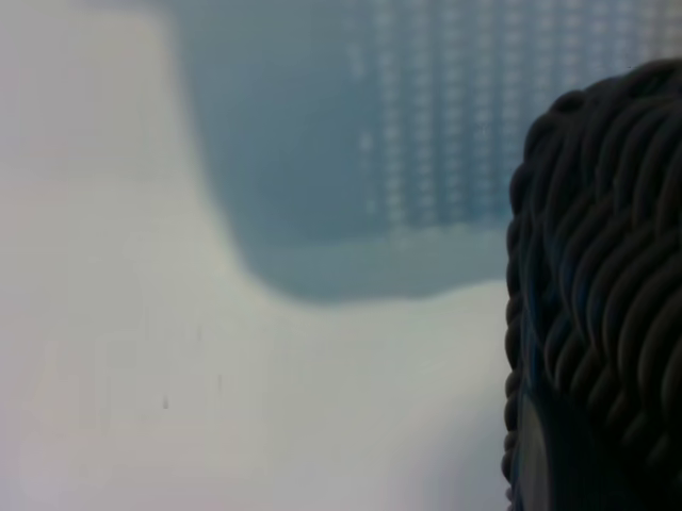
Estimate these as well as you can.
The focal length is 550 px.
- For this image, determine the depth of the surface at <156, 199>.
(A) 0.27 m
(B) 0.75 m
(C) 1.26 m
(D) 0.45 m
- A
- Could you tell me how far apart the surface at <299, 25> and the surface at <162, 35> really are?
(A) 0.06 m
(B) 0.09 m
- A
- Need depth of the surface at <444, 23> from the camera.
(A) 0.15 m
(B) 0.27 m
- B
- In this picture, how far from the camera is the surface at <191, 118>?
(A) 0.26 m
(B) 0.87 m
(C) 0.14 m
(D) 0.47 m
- A
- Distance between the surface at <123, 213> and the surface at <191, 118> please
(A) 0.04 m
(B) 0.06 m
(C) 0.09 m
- B
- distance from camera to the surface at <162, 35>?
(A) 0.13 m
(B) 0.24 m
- B
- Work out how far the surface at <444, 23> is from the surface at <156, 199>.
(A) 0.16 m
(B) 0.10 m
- A
